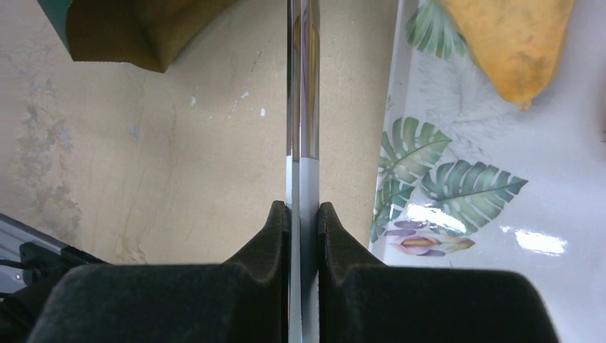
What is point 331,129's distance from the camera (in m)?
0.244

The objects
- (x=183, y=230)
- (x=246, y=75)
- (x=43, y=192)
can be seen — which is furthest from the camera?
(x=43, y=192)

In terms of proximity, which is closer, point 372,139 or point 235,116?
point 372,139

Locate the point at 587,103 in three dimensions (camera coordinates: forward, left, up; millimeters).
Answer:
(180, -165, 42)

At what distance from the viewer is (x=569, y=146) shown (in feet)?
0.617

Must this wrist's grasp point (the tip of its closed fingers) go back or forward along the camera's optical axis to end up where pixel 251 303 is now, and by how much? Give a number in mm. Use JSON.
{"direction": "back", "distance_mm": 109}

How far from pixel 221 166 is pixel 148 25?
134 mm

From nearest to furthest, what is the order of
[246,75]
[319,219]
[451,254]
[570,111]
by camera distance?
1. [319,219]
2. [570,111]
3. [451,254]
4. [246,75]

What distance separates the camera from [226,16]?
24.9cm

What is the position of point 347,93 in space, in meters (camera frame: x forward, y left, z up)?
(0.233, -0.029, 0.061)

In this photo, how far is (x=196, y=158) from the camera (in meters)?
0.296

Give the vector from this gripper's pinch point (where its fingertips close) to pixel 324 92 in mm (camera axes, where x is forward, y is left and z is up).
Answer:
(88, -14, 80)

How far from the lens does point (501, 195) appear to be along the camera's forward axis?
20.8 cm

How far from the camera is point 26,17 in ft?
1.063

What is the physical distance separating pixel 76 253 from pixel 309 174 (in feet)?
1.388

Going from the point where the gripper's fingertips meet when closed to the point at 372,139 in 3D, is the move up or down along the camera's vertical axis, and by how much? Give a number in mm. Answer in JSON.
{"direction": "up", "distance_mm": 43}

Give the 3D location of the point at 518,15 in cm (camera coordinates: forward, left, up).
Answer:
(14.9, -10.2, 7.8)

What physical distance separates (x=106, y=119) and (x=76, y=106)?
46 mm

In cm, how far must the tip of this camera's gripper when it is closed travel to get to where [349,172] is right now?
10.6

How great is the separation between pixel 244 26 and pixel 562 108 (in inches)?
9.00

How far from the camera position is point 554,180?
0.195 m

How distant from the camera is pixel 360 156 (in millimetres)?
241

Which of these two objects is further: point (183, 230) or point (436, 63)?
point (183, 230)

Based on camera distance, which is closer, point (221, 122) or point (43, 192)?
point (221, 122)

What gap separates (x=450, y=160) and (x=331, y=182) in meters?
0.092

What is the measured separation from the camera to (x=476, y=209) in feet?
0.710

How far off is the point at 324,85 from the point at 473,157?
0.389 ft
